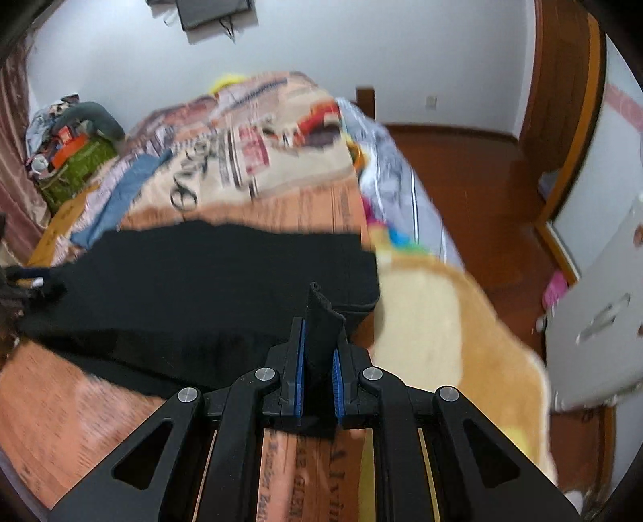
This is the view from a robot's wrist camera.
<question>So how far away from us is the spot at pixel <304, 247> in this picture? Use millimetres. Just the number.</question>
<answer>210</answer>
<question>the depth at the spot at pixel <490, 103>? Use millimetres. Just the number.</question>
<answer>1171</answer>
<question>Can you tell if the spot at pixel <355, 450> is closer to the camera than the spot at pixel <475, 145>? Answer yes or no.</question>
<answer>yes</answer>
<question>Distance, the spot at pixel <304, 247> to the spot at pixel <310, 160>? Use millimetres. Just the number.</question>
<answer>199</answer>
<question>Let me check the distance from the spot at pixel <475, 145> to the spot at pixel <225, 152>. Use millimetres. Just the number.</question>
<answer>1754</answer>
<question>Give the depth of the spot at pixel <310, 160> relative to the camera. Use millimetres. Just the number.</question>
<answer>349</answer>
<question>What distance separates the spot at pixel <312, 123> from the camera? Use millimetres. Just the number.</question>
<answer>388</answer>
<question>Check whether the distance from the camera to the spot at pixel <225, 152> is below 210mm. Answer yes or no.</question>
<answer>no</answer>
